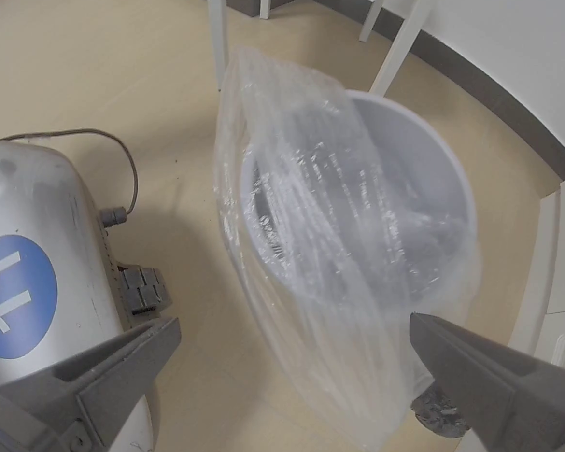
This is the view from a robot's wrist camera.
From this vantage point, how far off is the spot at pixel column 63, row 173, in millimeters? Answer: about 190 millimeters
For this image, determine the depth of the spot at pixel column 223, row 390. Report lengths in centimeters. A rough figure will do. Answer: about 35 centimeters
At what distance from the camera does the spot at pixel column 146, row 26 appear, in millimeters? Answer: about 586 millimeters
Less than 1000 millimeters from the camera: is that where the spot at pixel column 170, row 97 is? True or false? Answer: true
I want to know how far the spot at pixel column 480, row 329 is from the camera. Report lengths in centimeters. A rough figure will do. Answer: about 41 centimeters
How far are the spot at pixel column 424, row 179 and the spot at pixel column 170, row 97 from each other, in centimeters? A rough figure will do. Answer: about 55 centimeters
